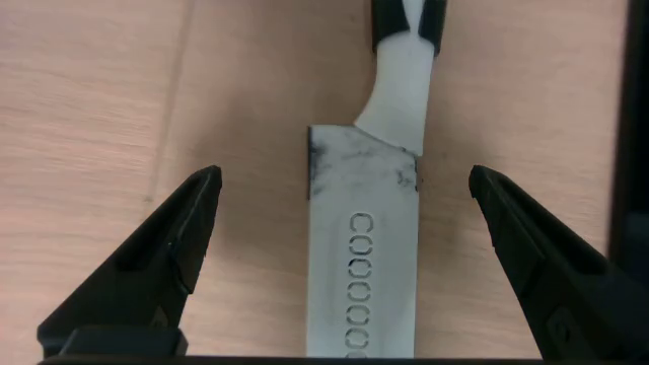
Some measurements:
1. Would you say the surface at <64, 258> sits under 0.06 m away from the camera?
Nope
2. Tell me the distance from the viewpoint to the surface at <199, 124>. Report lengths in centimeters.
Around 14.4 cm.
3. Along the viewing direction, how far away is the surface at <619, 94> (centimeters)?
14.4 cm from the camera.
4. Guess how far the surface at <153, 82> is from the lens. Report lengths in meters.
0.146 m.
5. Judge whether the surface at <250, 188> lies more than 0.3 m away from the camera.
Nope
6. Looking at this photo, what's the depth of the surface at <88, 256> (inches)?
The camera is 5.4 in from the surface at <88, 256>.
